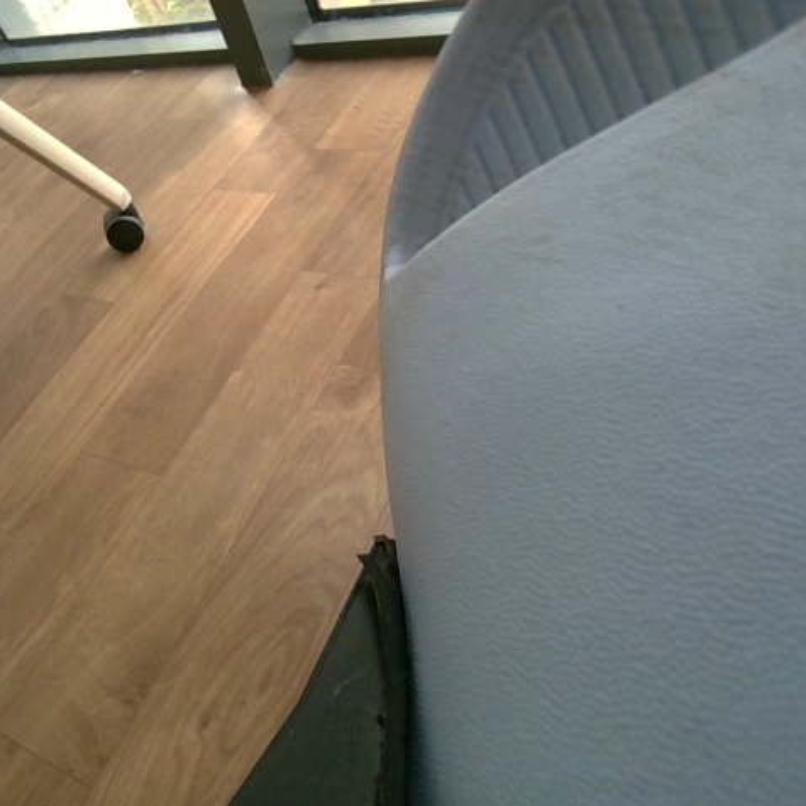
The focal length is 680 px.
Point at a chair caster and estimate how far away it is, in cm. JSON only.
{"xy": [122, 224], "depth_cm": 93.4}
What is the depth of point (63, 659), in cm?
59.6
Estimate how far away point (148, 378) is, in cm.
79.2
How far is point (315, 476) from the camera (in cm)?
64.3
